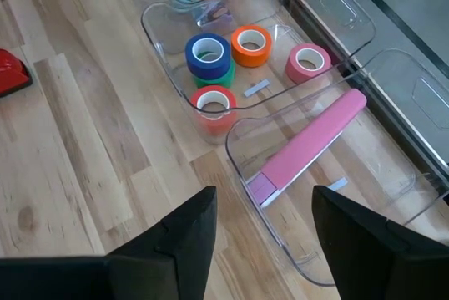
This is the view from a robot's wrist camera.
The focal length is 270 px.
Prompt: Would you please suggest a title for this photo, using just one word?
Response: Organizing

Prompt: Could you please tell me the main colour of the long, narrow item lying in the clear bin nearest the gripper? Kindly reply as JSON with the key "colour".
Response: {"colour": "pink"}

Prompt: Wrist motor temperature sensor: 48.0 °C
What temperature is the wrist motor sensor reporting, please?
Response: 48.0 °C

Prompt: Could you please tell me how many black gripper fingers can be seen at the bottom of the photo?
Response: There are two black gripper fingers.

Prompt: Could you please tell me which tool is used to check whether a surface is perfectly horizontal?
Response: A spirit level

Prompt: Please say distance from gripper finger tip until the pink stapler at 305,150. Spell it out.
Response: two hundred three millimetres

